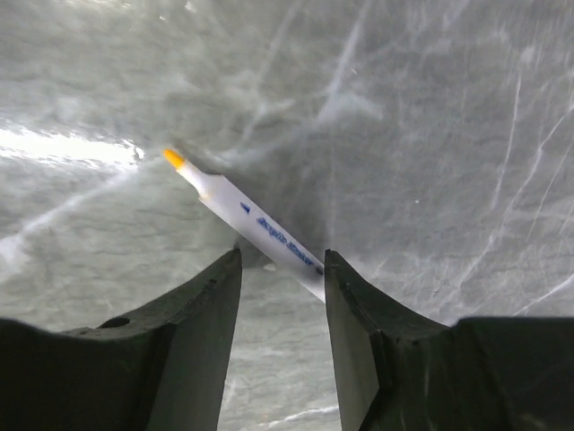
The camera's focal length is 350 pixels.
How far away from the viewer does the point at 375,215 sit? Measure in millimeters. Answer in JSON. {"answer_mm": 146}
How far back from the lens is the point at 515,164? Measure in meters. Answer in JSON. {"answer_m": 0.143}
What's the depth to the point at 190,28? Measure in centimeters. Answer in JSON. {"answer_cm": 10.2}
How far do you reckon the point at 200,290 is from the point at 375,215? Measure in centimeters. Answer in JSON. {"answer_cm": 8.0}
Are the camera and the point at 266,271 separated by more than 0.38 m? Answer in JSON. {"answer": false}
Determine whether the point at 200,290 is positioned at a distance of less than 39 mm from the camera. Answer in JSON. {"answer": false}
